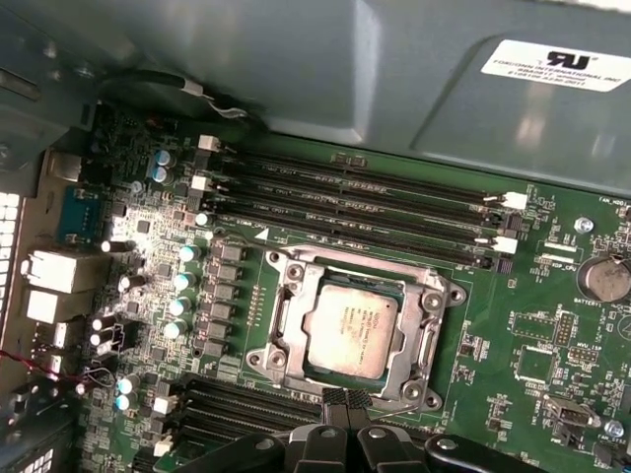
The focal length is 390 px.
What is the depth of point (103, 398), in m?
0.217
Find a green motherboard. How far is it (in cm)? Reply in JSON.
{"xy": [513, 336], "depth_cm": 19.3}
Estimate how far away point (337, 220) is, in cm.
20.0
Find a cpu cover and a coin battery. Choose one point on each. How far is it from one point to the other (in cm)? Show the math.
Cpu cover: at (367, 269), depth ≈ 19.8 cm
Coin battery: at (603, 279), depth ≈ 18.3 cm
Offset in the image plane ≈ 11.0 cm
Depth offset = 19.8 − 18.3 = 1.5 cm
Distance = √(offset in the image plane² + depth offset²) = √(11.0² + 1.5²) = 11.1 cm
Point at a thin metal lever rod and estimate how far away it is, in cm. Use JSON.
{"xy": [398, 411], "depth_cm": 19.7}
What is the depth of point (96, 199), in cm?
21.3
